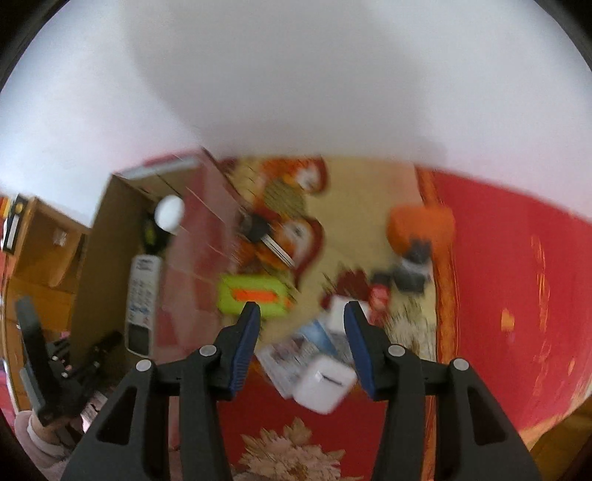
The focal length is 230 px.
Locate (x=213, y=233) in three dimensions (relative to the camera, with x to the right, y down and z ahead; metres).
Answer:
(-0.080, -0.013, 0.212)

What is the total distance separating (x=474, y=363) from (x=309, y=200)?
0.266 m

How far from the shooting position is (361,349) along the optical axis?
0.083m

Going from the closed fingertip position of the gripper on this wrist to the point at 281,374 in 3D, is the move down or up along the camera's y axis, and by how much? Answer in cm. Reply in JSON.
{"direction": "down", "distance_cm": 9.3}

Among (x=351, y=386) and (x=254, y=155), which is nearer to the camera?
(x=351, y=386)

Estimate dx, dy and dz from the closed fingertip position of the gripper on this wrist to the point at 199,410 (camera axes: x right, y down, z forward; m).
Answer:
(-0.028, 0.010, -0.081)

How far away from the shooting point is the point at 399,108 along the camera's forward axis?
18.5cm

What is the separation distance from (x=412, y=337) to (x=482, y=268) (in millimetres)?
115

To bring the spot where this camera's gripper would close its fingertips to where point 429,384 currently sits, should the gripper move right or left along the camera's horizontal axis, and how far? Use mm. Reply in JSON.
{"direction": "right", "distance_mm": 47}

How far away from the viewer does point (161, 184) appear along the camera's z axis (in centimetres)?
24.1

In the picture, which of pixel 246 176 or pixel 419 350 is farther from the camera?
pixel 246 176

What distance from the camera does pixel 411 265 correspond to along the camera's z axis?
0.199 m

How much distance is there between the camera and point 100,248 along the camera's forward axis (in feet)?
0.704

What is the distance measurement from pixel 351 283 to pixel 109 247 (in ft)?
1.004

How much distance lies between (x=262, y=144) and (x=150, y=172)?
0.144 m

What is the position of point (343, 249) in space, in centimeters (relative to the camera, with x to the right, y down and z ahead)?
(5.0, 0.3, 23.1)

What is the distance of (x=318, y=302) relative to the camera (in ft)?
0.721

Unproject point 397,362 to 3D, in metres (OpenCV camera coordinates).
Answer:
(0.036, 0.041, 0.068)

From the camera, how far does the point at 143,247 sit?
278 mm

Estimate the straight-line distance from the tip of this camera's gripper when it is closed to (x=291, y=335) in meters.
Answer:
0.100

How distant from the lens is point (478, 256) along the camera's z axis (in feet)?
0.645

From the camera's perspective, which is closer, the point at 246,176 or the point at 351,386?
the point at 351,386

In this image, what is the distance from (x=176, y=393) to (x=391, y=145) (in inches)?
11.54

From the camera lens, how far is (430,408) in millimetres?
160

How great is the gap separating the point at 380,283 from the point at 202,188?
0.191 metres
